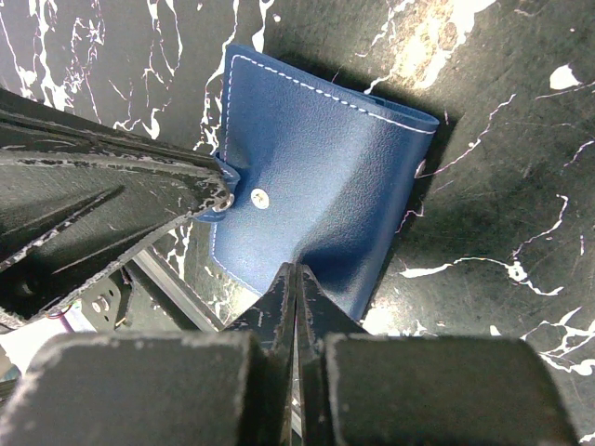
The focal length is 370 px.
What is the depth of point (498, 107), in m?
0.102
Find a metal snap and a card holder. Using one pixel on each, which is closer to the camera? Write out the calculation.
Metal snap: at (259, 197), depth ~ 14.4 cm
Card holder: at (316, 167), depth ~ 12.4 cm
Compare the depths: 12.4 < 14.4
Closer to the camera: card holder
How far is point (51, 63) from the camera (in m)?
0.223
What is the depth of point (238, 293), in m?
0.203
